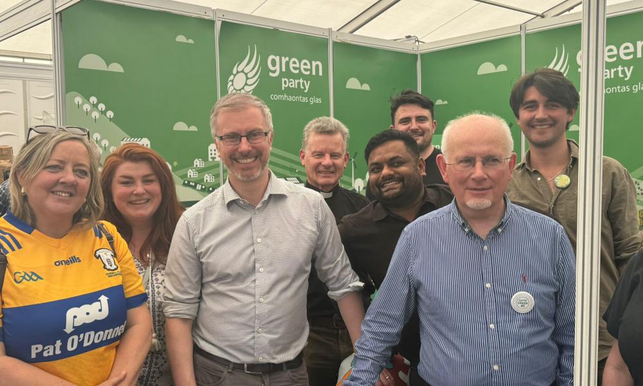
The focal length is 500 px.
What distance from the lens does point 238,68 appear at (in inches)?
166

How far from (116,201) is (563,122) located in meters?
2.03

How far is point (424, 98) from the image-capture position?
11.6 ft

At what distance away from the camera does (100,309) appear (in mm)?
1719

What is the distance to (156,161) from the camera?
2.35 metres

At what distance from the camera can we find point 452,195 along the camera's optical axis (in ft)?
7.35

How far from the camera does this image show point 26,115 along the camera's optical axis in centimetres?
626

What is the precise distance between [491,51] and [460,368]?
427 cm

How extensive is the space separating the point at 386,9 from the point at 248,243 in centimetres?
637

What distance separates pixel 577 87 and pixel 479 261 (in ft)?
9.70

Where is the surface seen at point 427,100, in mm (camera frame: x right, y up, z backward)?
(751, 655, -3549)

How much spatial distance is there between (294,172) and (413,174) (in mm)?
2484

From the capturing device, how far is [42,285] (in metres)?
1.62

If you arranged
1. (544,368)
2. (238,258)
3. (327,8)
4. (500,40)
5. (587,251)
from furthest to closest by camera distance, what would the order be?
(327,8) → (500,40) → (238,258) → (544,368) → (587,251)

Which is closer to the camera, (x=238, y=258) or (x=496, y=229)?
(x=496, y=229)

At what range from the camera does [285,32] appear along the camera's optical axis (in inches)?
177

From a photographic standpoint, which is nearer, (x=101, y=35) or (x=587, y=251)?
(x=587, y=251)

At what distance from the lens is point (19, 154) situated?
1.76 m

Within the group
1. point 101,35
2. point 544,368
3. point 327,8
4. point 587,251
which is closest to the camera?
point 587,251

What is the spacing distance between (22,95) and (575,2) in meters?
7.61

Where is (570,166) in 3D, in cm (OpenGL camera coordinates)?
(107, 11, -215)

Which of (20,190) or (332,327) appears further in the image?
(332,327)

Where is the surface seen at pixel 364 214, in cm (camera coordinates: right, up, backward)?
(19, -10, -225)
